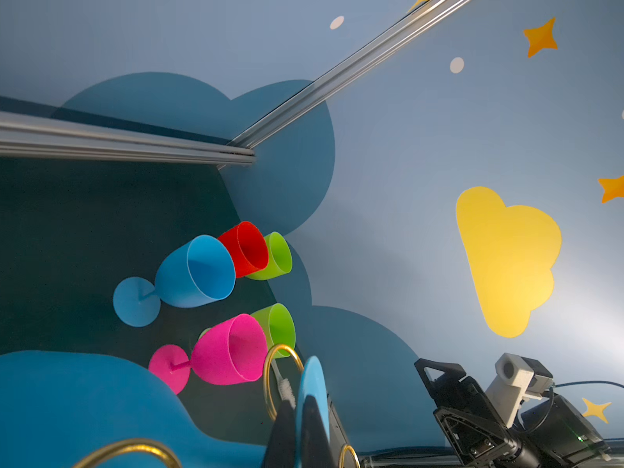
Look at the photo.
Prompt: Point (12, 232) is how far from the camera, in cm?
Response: 27.7

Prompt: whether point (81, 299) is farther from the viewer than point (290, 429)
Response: yes

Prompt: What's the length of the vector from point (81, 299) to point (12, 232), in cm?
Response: 9.9

